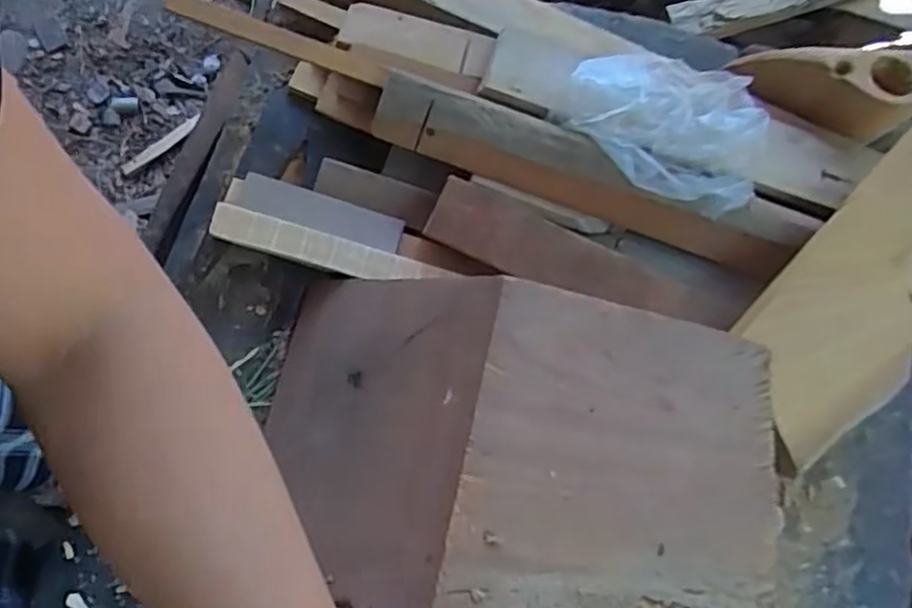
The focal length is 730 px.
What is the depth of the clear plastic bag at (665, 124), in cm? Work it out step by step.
Edge pixels: (564, 105), (762, 153)
True span ≈ 15.7 cm
Span in pixels = √((762 - 564)² + (153 - 105)²) = 204 px
Distance = focal length × true span / span in pixels = 730 × 15.7 / 204 = 56.2 cm
